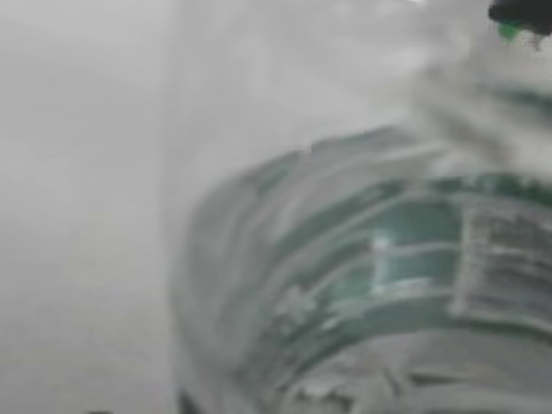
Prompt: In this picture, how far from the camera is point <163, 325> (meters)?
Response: 0.19m

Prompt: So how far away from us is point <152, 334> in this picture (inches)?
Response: 7in

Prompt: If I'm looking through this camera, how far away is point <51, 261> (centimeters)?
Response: 20cm

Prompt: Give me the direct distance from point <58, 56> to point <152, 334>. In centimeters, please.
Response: 14cm

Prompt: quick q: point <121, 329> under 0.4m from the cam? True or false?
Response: true

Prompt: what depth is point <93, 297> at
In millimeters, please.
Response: 194mm

